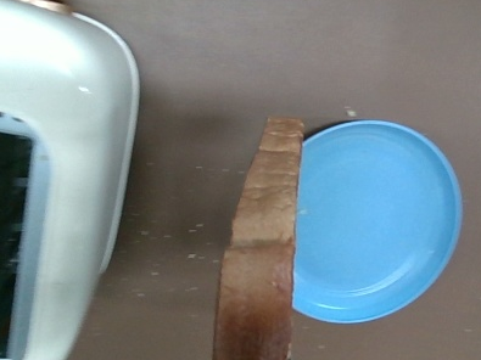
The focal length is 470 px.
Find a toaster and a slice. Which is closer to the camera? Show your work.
Toaster: at (3, 191), depth ≈ 25.6 cm
Slice: at (258, 265), depth ≈ 12.7 cm
Comparison: 12.7 < 25.6
Answer: slice
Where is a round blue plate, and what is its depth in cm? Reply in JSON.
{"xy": [374, 220], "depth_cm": 45.5}
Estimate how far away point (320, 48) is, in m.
0.407
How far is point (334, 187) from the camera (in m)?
0.437
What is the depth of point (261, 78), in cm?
40.2
